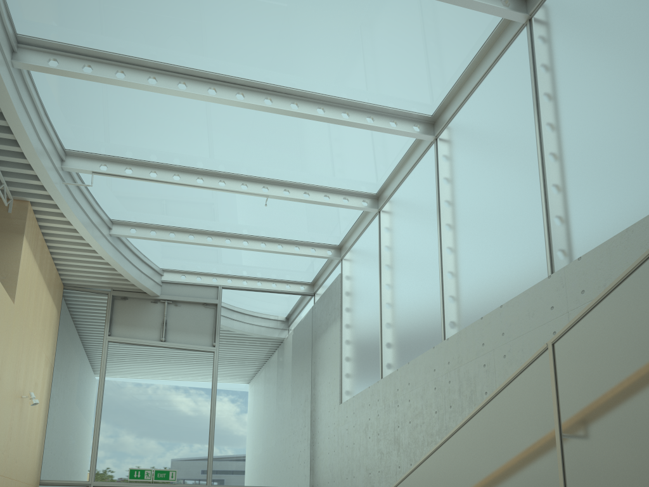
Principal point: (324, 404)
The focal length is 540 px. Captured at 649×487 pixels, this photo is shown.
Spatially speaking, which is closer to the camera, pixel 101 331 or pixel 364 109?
pixel 364 109

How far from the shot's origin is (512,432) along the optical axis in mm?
2168

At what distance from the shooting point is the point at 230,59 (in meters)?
5.45

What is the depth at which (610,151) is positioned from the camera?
3.85 metres

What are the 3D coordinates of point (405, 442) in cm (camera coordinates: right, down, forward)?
(99, 46, 656)

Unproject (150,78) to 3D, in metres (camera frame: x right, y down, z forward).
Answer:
(-1.83, -3.42, 5.65)

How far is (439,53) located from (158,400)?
23.0 feet

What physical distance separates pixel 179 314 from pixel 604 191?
806cm

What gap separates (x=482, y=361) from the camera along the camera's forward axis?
512 centimetres

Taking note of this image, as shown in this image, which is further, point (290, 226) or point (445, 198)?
point (290, 226)

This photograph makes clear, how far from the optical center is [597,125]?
3983 millimetres

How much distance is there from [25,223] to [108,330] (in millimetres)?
3076

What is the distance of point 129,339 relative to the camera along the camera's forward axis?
9.90 metres

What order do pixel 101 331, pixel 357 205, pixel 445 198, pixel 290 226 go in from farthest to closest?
pixel 101 331
pixel 290 226
pixel 357 205
pixel 445 198

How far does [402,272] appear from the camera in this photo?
7.11m

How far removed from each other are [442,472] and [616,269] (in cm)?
214

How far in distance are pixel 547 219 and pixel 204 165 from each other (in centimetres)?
468

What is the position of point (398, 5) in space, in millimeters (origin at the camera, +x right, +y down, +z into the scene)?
(682, -3656, 4931)

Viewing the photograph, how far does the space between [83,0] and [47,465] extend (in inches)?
268

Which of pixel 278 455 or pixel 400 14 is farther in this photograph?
pixel 278 455

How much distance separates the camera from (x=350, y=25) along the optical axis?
512cm

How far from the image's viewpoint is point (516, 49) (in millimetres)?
5037

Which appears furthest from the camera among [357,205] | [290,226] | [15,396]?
[290,226]
